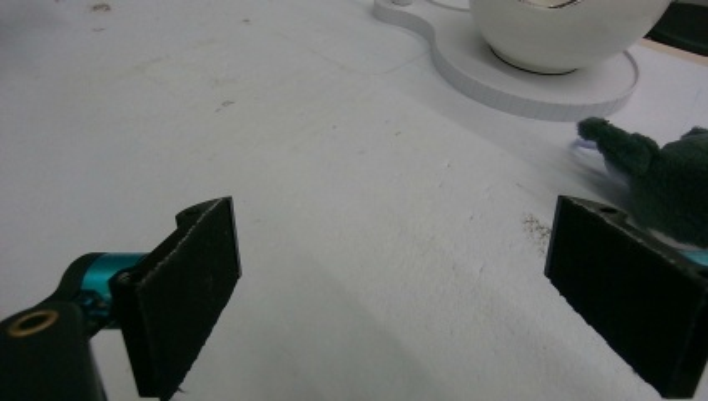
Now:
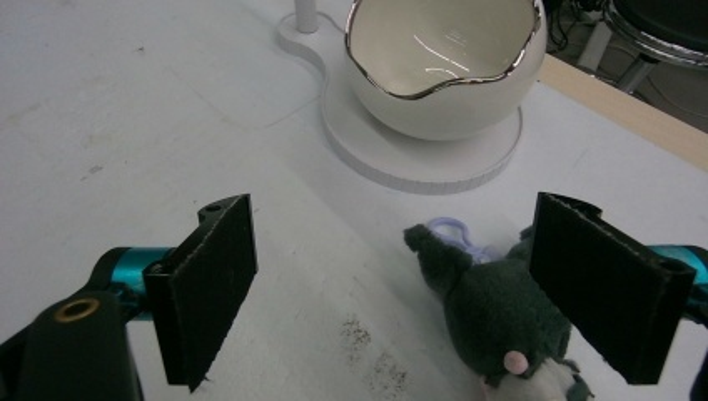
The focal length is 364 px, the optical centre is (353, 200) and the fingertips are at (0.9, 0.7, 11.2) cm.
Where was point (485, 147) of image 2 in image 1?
[607, 82]
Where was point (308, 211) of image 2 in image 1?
[450, 133]
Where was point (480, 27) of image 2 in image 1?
out of view
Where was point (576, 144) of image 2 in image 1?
[690, 85]
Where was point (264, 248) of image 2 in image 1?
[417, 162]
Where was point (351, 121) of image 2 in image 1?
[471, 62]
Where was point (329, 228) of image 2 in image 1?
[476, 146]
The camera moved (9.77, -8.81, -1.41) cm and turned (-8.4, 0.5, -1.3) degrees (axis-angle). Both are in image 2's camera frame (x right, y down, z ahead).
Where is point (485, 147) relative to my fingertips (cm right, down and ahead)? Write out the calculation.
Same point in image 1: (607, 82)
Lens distortion: small
Without the rotation = (607, 82) rotated by (8.4, -0.5, 1.3) degrees = (621, 27)
Shift in x = 621 − 485 = 136 px
Pixels from centre = 621 − 353 = 268 px
Depth = (focal length × move right − pixels from centre × move ahead) ÷ shift = (364 × 9.77 − 268 × (-1.41)) ÷ 136 = (3556.28 − (-377.88)) ÷ 136 = 3934.16 ÷ 136 = 28.9 cm
Right of the camera = (x − centre x) × depth ÷ focal length = (485 − 353) × 28.9 ÷ 364 = 10.5 cm
Down from the camera = (y − centre y) × depth ÷ focal length = (147 − 200) × 28.9 ÷ 364 = -4.2 cm
Offset = (right, down, depth) − fingertips = (10.5, -4.2, 28.9) − (0.9, 0.7, 11.2) = (9.6, -4.9, 17.7) cm
Would the fingertips close on that exact spot? no
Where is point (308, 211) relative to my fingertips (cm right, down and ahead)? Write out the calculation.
Same point in image 1: (450, 133)
Lens distortion: small
Without the rotation = (450, 133) rotated by (8.4, -0.5, 1.3) degrees = (452, 78)
Shift in x = 452 − 308 = 144 px
Pixels from centre = 452 − 353 = 99 px
Depth = (focal length × move right − pixels from centre × move ahead) ÷ shift = (364 × 9.77 − 99 × (-1.41)) ÷ 144 = (3556.28 − (-139.59)) ÷ 144 = 3695.87 ÷ 144 = 25.7 cm
Right of the camera = (x − centre x) × depth ÷ focal length = (308 − 353) × 25.7 ÷ 364 = -3.2 cm
Down from the camera = (y − centre y) × depth ÷ focal length = (211 − 200) × 25.7 ÷ 364 = 0.8 cm
Offset = (right, down, depth) − fingertips = (-3.2, 0.8, 25.7) − (0.9, 0.7, 11.2) = (-4.1, 0.1, 14.5) cm
Would the fingertips close on that exact spot? no
